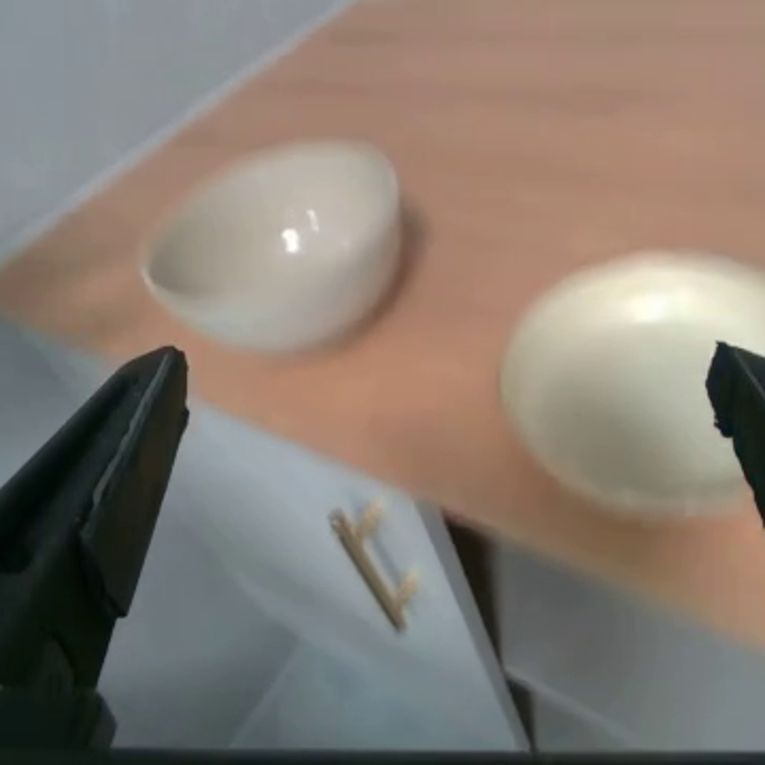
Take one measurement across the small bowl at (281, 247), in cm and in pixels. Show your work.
Real size ~ 13.4 cm
Edges: (146, 255), (399, 241)
Size in pixels = sqrt((399 - 146)**2 + (255 - 241)**2) = 253 px
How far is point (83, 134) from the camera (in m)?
0.574
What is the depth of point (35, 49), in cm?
52.9
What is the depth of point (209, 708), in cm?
92.0
